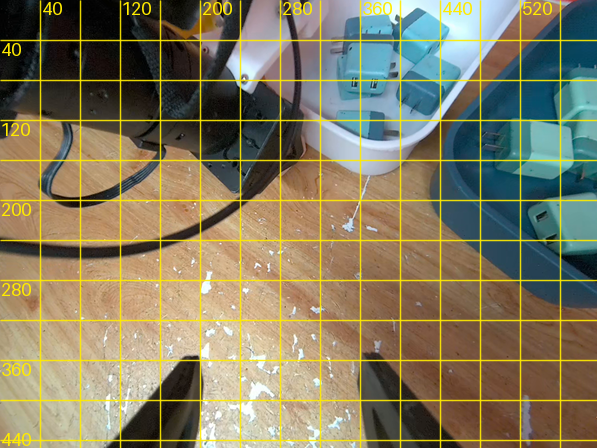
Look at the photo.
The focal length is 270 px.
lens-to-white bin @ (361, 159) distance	24 cm.
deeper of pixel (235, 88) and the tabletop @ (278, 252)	The tabletop @ (278, 252).
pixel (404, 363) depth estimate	22 cm.
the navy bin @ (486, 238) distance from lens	21 cm.
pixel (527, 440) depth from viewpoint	20 cm.
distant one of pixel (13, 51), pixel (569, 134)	Pixel (569, 134).
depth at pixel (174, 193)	28 cm.
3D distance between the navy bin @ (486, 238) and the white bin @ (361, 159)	11 cm.
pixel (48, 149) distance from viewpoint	31 cm.
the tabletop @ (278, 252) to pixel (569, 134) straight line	27 cm.
